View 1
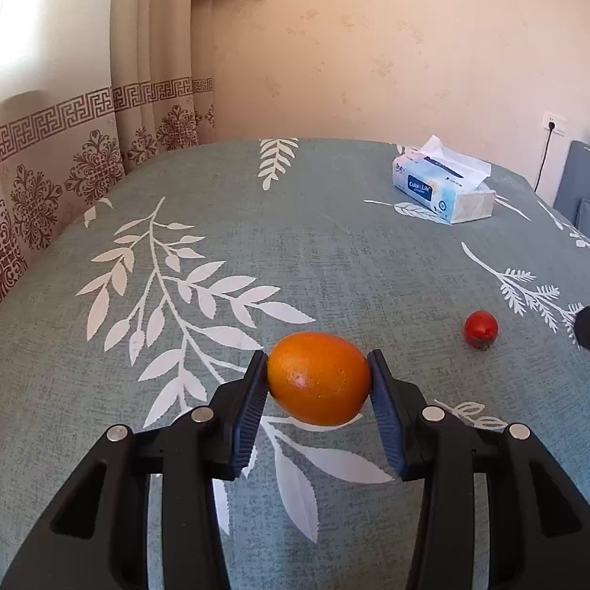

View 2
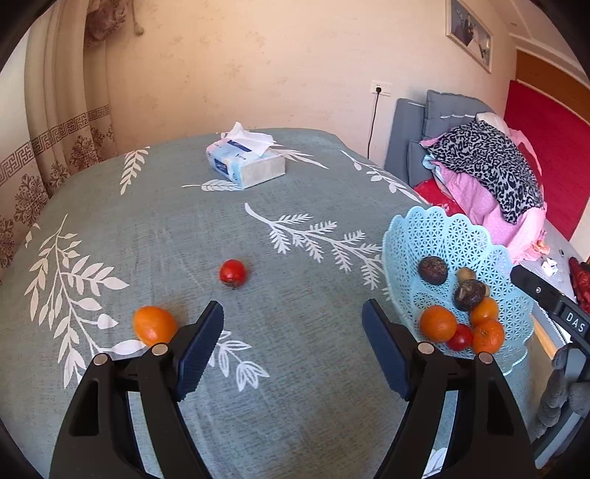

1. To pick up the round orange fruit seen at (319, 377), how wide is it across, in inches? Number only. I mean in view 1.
1.5
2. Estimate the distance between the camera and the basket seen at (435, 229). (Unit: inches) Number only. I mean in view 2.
9.9
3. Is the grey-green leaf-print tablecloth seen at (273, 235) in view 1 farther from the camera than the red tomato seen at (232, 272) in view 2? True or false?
True
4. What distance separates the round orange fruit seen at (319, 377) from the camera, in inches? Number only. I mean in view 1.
3.8
